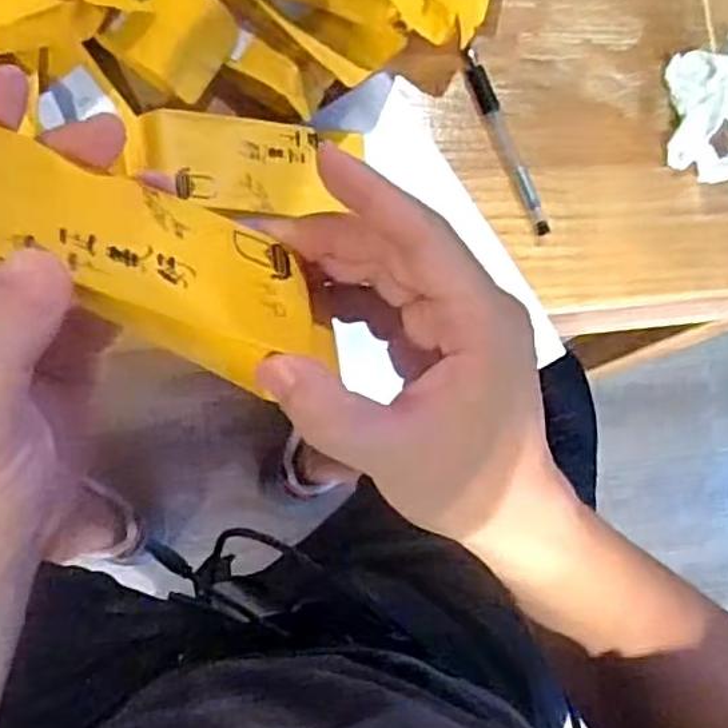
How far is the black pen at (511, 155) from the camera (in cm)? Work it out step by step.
Edges: (464, 51), (543, 236)
Actual span parallel to the image plane ≈ 12.8 cm
Span in the image = √((543 - 464)² + (236 - 51)²) = 201 px
Focal length ≈ 770 px
Depth = focal length × actual span / span in the image = 770 × 12.8 / 201 = 49.0 cm
